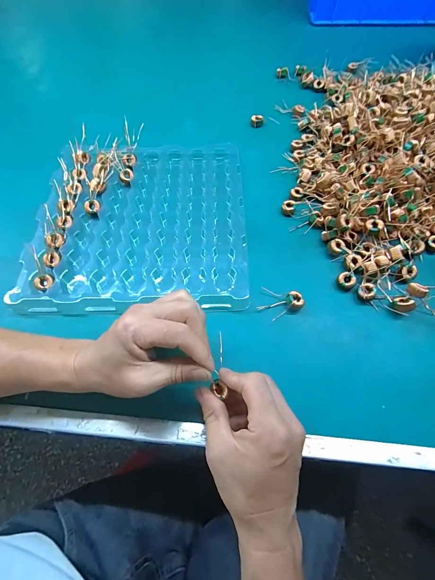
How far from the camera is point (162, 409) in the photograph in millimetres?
280

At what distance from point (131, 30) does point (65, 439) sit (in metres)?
1.36

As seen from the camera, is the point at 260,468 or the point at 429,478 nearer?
the point at 260,468

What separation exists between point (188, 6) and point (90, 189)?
854mm

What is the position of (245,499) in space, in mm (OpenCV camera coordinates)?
(21, 155, 199)

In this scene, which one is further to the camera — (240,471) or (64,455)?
(64,455)

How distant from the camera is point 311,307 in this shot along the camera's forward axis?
336 millimetres

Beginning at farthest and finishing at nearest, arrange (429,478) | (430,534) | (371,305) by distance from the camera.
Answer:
1. (429,478)
2. (430,534)
3. (371,305)

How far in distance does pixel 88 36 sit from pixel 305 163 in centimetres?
94.4

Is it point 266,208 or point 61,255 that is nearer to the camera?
point 61,255

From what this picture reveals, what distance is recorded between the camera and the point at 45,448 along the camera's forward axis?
0.87 meters

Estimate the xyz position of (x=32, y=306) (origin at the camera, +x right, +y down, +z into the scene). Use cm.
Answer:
(-22.5, 2.0, 32.7)

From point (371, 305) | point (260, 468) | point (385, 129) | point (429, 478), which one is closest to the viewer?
point (260, 468)

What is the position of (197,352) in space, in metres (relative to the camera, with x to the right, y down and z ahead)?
(-0.017, 0.053, 0.230)

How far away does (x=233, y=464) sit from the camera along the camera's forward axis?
0.21 metres

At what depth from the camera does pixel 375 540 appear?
757mm

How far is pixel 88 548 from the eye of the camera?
0.30 m

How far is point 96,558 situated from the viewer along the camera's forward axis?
0.962ft

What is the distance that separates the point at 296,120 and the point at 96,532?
2.200 ft

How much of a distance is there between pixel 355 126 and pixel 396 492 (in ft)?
3.34

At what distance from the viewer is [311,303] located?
338 mm

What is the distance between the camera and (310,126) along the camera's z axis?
46.7cm

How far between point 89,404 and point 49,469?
2.721 ft
